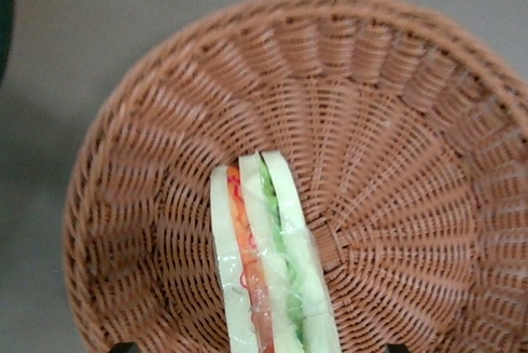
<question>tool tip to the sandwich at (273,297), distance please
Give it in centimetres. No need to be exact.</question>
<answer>5 centimetres</answer>
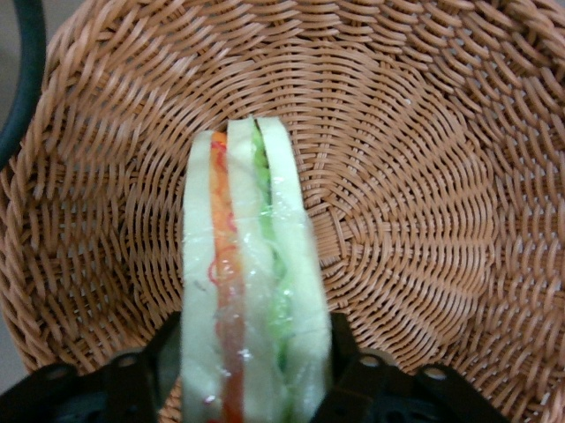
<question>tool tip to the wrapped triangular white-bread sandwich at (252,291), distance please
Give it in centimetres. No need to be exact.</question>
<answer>4 centimetres</answer>
